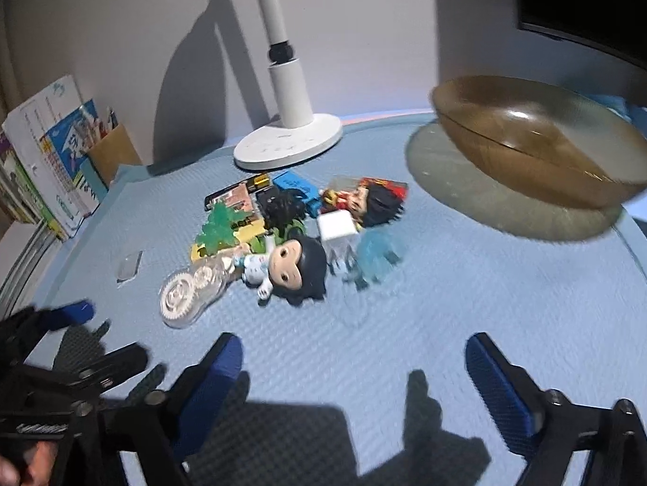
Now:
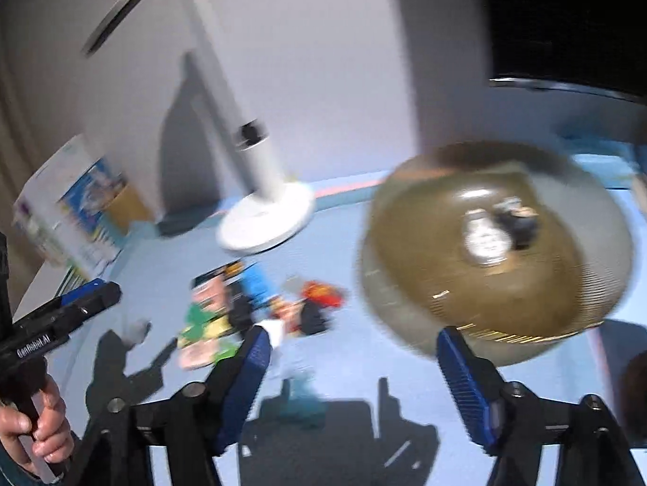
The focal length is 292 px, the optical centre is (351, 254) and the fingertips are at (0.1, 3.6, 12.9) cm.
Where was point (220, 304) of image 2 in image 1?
[252, 208]
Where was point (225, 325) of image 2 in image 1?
[257, 229]
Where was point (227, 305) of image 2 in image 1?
[260, 209]
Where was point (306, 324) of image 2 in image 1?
[372, 212]
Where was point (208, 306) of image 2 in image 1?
[239, 208]
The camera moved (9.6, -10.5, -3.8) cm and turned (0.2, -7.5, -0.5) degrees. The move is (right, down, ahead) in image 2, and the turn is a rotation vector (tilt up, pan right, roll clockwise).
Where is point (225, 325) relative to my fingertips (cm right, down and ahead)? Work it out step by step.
Same point in image 1: (257, 229)
Lens distortion: too large to triangulate
Depth by eye ≈ 30.3 cm
Right of the camera ≈ -14.3 cm
Down from the camera ≈ 8.1 cm
Offset = (right, down, depth) - fingertips = (-14.3, 8.1, 30.3) - (0.1, 3.6, 12.9) = (-14.4, 4.5, 17.4) cm
Is that point where the fingertips would close? no
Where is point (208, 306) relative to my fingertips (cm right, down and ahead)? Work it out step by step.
Same point in image 1: (239, 208)
Lens distortion: too large to triangulate
Depth by eye ≈ 31.4 cm
Right of the camera ≈ -16.9 cm
Down from the camera ≈ 6.2 cm
Offset = (right, down, depth) - fingertips = (-16.9, 6.2, 31.4) - (0.1, 3.6, 12.9) = (-17.0, 2.6, 18.5) cm
Is that point where the fingertips would close? no
